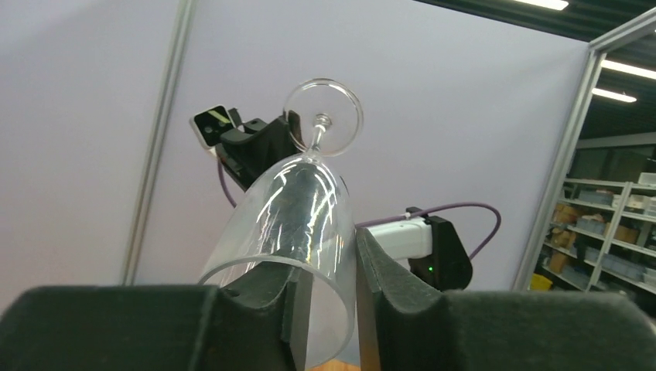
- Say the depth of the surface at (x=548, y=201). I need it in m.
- Around 0.818 m
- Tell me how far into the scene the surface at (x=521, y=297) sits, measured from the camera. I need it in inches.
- Around 1.3 in
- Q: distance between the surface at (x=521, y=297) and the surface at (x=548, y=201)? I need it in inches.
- Around 36.9 in
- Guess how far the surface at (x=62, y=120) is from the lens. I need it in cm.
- Around 85.2 cm
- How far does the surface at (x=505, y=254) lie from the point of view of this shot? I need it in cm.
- Around 85.4 cm
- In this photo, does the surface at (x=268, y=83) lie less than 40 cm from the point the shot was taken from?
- No
